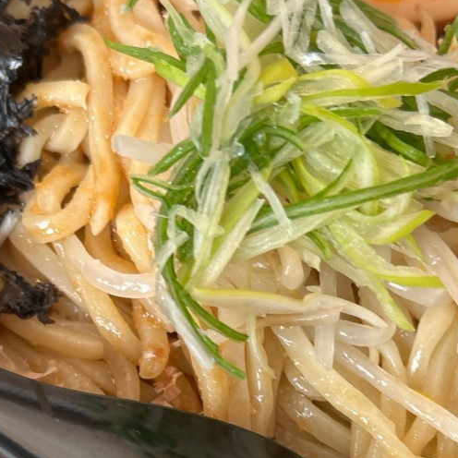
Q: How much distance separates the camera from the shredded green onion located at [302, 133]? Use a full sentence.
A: The estimated depth of the shredded green onion located at [302, 133] from the camera is 234 millimeters.
